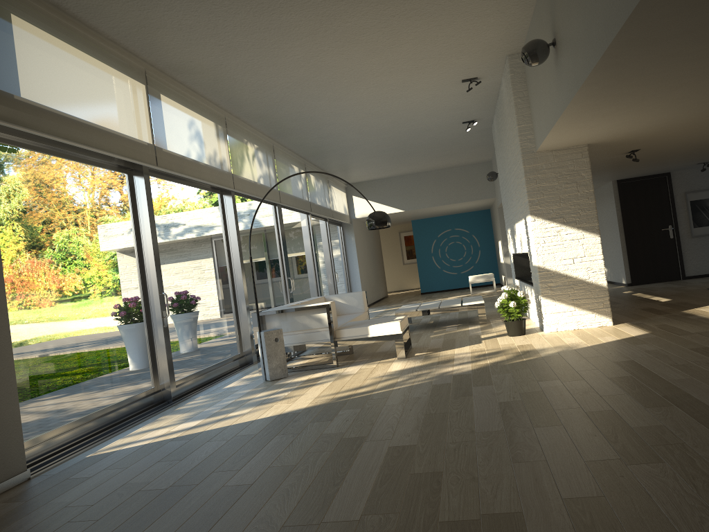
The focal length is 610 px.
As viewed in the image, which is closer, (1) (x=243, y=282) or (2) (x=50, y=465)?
(2) (x=50, y=465)

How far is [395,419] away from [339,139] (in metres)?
6.71

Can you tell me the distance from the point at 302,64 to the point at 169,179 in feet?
5.73

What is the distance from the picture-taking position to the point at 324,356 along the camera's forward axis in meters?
7.07

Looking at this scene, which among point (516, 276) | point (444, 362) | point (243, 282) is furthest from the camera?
point (516, 276)

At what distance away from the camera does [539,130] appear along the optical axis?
245 inches

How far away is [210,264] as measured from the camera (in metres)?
6.74

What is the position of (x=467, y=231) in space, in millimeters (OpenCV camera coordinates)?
(3253, -782, 17749)

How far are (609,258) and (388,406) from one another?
9496 millimetres

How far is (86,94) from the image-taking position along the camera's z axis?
15.0 feet

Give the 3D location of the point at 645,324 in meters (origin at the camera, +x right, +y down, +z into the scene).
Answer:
(2.98, 0.68, 6.28)

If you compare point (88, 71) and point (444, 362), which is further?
point (444, 362)

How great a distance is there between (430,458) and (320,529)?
81cm

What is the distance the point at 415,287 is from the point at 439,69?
1532cm

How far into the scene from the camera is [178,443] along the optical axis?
3883 millimetres

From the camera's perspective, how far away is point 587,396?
12.1 ft

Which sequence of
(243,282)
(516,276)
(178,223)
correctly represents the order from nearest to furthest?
1. (178,223)
2. (243,282)
3. (516,276)

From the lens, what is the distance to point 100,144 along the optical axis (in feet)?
15.3

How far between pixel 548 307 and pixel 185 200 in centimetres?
401

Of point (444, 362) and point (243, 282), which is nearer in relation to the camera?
point (444, 362)

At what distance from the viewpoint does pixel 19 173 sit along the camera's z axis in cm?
409

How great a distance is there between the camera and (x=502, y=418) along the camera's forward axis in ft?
11.4

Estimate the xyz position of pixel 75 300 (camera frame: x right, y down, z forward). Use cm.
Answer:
(-204, 31, 450)
